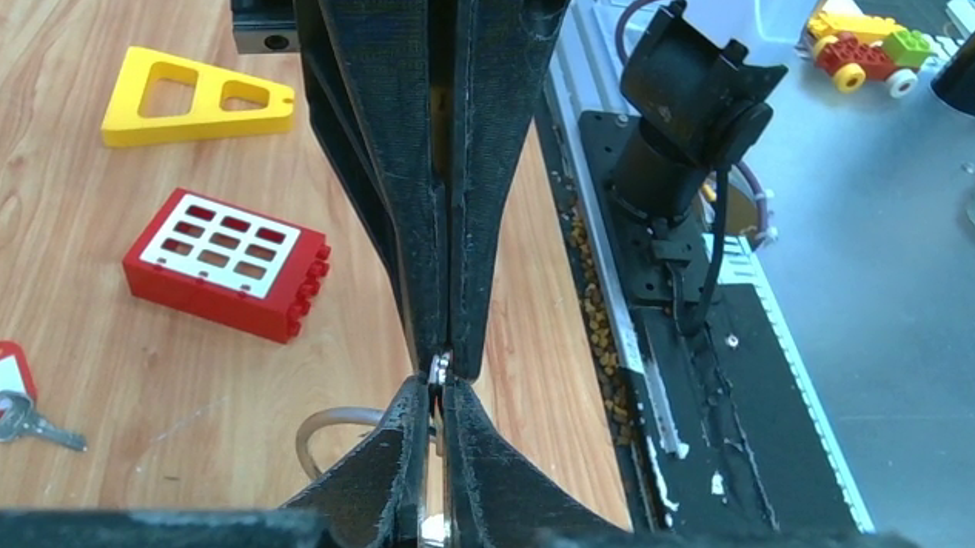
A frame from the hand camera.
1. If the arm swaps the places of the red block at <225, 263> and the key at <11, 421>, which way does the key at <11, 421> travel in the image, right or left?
Right.
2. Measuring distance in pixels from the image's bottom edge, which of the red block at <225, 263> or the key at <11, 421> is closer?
The key.
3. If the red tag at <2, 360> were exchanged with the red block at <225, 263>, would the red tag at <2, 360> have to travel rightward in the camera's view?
Yes.
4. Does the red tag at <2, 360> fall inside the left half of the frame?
Yes.
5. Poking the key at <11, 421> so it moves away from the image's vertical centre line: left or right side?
Right.
